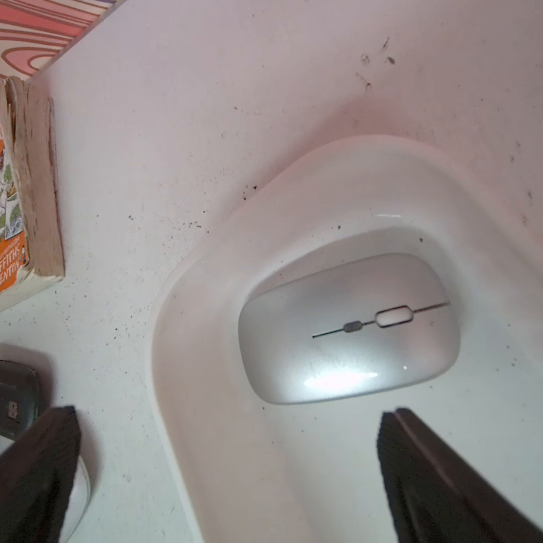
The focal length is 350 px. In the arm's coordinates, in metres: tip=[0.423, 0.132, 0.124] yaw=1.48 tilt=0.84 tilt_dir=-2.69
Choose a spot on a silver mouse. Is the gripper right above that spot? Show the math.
Silver mouse: at (347, 335)
Spot straight below the gripper: (330, 380)
Offset right in the picture ≈ 0.009 m
Offset up in the picture ≈ 0.020 m
Picture right, in the arm's axes = (cos(yaw), sin(yaw)) = (cos(1.48), sin(1.48)) = (0.091, 0.996)
Picture up, in the arm's axes = (-sin(yaw), cos(yaw)) = (-0.996, 0.091)
Move = offset right * picture right + offset up * picture up = 0.009 * (0.091, 0.996) + 0.020 * (-0.996, 0.091) = (-0.019, 0.011) m
New position = tip + move = (0.423, 0.132) + (-0.019, 0.011) = (0.404, 0.143) m
Length of the move = sqrt((-0.019)^2 + 0.011^2) = 0.022 m
Lined up (within 0.02 m)? 0.022 >= 0.02, so no
